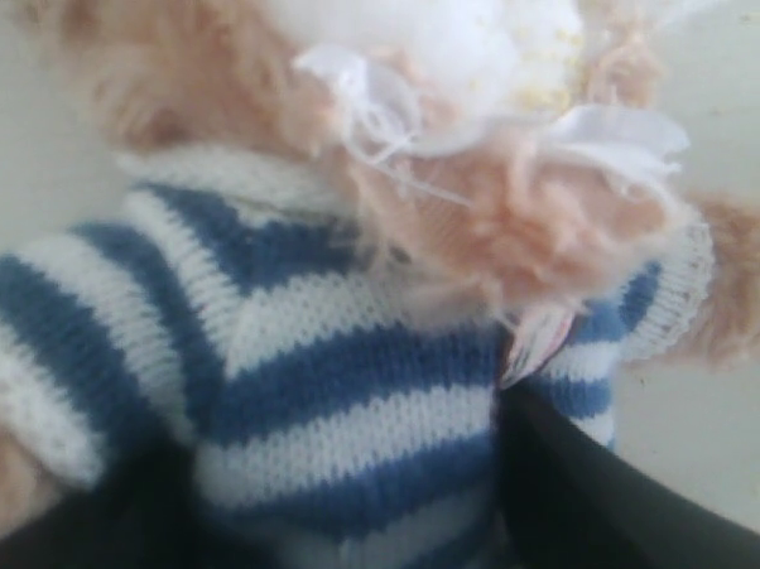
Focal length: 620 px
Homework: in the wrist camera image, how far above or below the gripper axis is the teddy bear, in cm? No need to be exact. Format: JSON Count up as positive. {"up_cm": 4}
